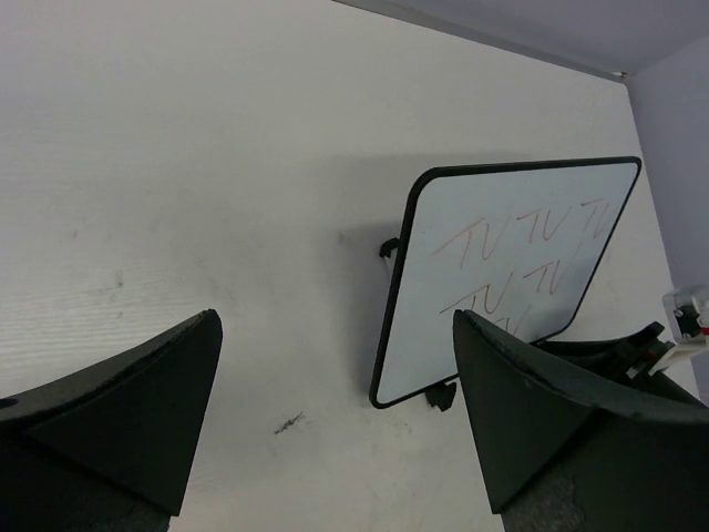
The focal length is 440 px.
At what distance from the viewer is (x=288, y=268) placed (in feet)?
1.254

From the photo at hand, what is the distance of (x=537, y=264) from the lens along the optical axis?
0.404 m

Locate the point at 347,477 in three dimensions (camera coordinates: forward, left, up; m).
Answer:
(0.376, 0.004, -0.179)

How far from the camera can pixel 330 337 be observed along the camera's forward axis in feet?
1.283

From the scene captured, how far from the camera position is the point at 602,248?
466mm

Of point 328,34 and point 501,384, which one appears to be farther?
point 328,34

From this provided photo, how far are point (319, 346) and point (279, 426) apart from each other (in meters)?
0.074

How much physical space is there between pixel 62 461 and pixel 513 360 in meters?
0.088

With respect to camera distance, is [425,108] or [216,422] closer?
[216,422]

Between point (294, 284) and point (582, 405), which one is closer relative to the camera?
point (582, 405)

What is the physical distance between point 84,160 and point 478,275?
12.39 inches

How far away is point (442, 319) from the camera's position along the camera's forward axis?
1.186 ft

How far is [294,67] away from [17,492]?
0.427 meters

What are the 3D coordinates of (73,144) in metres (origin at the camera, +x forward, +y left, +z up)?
(0.315, 0.204, 0.092)

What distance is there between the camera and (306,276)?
1.278ft

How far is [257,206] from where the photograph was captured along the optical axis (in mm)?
378

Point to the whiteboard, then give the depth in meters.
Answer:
(499, 276), 0.378 meters

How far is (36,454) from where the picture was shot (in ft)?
0.211
